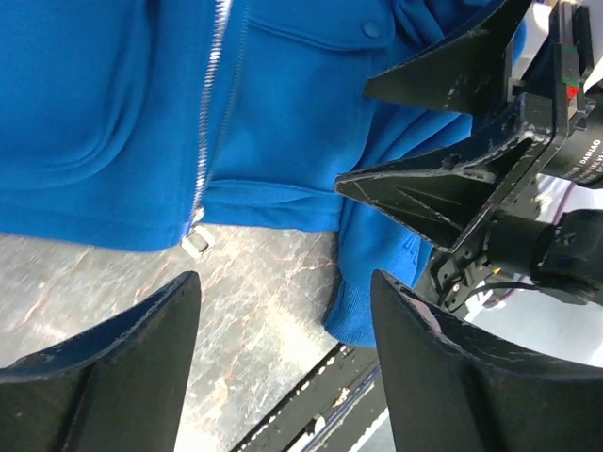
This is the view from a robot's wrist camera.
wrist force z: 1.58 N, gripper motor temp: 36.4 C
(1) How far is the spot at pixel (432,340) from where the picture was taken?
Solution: 8.6 centimeters.
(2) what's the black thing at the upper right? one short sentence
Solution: It's a robot gripper with two pointed black fingers.
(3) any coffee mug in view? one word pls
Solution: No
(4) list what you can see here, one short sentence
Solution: A blue zip-up garment on a pale marbled surface, a black robot gripper at the upper right, and two dark gripper fingers at the bottom edge.
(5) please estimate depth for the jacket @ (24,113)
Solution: 20.4 centimeters from the camera.
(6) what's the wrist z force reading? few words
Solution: 1.58 N
